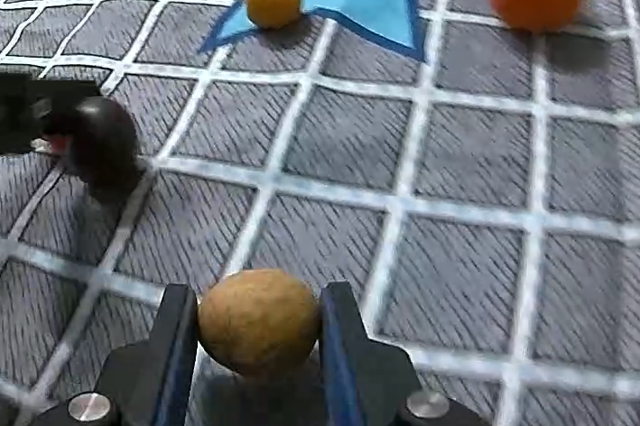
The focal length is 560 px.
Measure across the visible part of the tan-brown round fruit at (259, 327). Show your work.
Physical size ≈ 2.4 cm
Edge pixels: (259, 268), (259, 380)
Apparent size = 380 - 268 = 112 px
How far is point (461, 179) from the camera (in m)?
0.152
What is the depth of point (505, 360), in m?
0.118
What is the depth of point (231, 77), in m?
0.200
